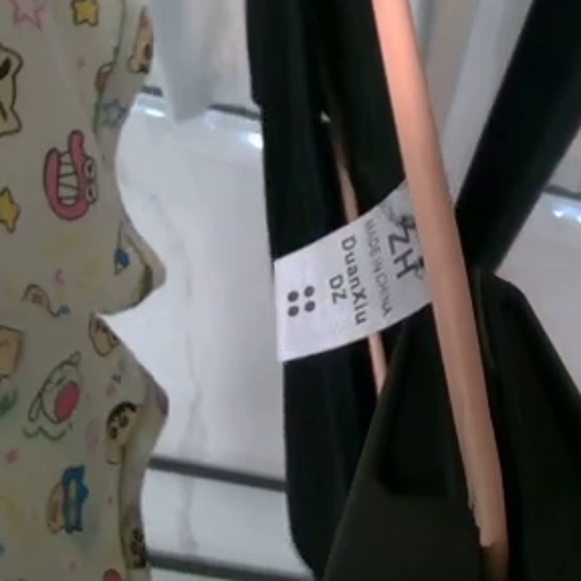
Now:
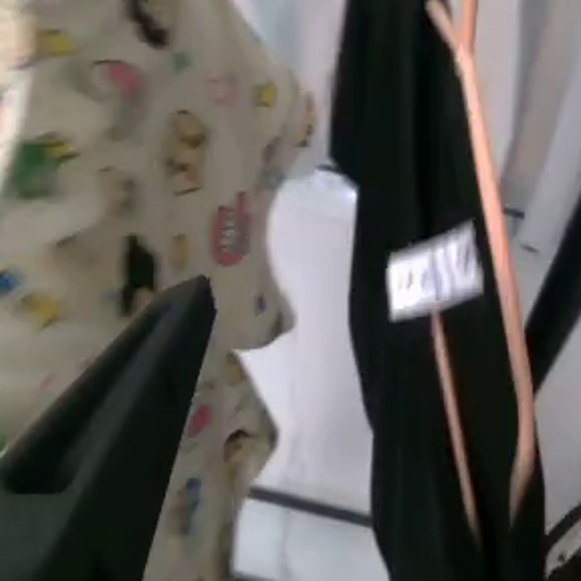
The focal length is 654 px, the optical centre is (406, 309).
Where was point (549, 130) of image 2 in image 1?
[455, 69]
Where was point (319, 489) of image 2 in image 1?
[223, 454]
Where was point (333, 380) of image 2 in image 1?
[235, 338]
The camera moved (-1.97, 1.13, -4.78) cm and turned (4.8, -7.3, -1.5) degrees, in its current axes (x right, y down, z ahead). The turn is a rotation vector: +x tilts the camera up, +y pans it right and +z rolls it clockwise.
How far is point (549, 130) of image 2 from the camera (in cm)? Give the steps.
Same point in image 1: (455, 69)
Lens distortion: small
Without the rotation = (455, 69) rotated by (-4.8, 7.3, 1.5) degrees = (543, 128)
Shift in x = 543 - 549 = -6 px, too small to triangulate
Depth by eye ≈ 110.2 cm
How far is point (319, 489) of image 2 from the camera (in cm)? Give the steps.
Same point in image 1: (223, 454)
Lens distortion: small
Without the rotation = (223, 454) rotated by (-4.8, 7.3, 1.5) degrees = (303, 504)
Shift in x = 303 - 319 = -16 px
Pixels from centre = 303 - 406 = -103 px
Depth = (focal length · move right - pixels from centre · move ahead) / shift = (654 · (-1.97) - (-103) · (-4.78)) / (-16) = (-1288.38 - 492.34) / (-16) = -1780.72 / (-16) = 111.3 cm
